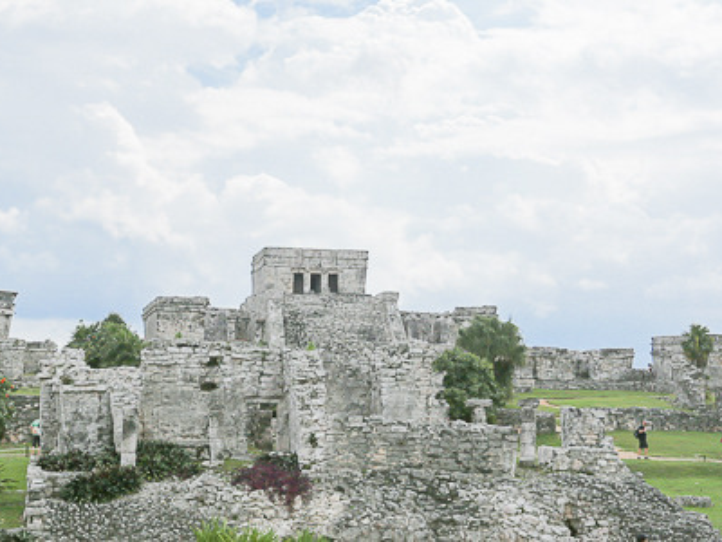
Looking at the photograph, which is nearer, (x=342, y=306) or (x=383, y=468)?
(x=383, y=468)

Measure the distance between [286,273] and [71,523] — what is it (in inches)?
1808

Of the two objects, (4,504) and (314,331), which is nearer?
(4,504)

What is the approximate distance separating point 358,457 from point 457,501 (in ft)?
6.05

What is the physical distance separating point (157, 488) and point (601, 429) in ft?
25.0

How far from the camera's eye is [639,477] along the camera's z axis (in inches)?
700

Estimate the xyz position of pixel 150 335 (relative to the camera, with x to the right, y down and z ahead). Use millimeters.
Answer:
(-12401, 3771, 62914)

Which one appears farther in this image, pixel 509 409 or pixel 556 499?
pixel 509 409

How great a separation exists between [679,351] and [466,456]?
55643 millimetres

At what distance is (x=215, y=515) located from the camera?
16901 mm

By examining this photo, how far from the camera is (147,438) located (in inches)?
758

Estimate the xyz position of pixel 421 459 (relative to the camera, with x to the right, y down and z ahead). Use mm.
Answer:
(965, 3058, 17617)

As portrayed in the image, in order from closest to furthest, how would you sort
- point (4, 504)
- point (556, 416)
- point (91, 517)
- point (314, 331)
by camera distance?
point (91, 517), point (4, 504), point (556, 416), point (314, 331)

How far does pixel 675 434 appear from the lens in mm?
40214

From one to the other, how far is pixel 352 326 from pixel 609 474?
40028 mm

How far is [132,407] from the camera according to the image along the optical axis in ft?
60.8

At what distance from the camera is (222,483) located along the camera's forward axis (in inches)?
682

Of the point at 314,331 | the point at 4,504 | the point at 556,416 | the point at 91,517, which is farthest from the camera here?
the point at 314,331

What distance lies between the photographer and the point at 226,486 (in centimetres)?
1721

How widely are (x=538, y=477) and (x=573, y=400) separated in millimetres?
34017

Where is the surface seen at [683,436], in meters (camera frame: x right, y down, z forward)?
(11.50, 5.92, 39.59)

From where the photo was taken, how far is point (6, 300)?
5347 centimetres

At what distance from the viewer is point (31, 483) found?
1722 centimetres
